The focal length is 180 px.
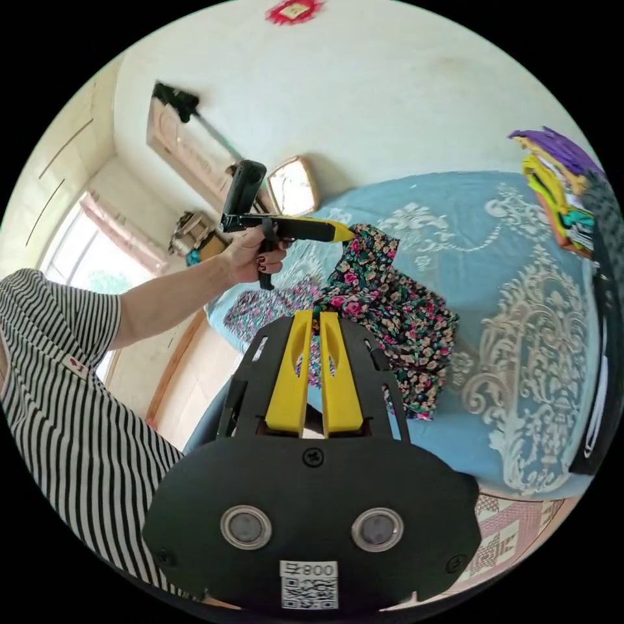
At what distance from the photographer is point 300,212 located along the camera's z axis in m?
1.212

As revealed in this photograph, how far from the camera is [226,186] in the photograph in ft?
5.165

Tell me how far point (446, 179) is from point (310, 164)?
854 millimetres

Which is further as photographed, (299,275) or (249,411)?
(299,275)

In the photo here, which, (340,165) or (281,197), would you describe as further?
(281,197)

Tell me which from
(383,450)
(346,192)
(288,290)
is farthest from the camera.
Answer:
(346,192)

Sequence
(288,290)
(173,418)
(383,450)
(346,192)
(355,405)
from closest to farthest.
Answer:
(383,450) → (355,405) → (288,290) → (346,192) → (173,418)

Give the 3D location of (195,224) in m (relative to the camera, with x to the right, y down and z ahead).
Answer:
(-1.693, -1.322, 2.075)

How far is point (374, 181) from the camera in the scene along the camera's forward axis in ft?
2.960

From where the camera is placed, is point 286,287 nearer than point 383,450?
No

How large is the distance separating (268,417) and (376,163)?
48.43 inches

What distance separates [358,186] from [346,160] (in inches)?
7.47

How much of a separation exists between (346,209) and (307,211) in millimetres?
378

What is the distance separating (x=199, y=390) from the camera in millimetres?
2127

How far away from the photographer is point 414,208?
2.010 ft

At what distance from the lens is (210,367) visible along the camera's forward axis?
7.382 feet

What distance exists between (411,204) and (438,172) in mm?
351

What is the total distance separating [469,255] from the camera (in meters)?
0.392

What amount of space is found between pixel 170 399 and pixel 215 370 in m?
1.617

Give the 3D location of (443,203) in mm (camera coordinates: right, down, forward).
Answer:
(515, -455, 536)

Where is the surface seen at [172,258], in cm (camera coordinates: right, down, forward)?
(-258.5, -108.2, 263.5)

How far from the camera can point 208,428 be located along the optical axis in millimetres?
415

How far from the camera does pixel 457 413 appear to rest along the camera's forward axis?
0.251 metres
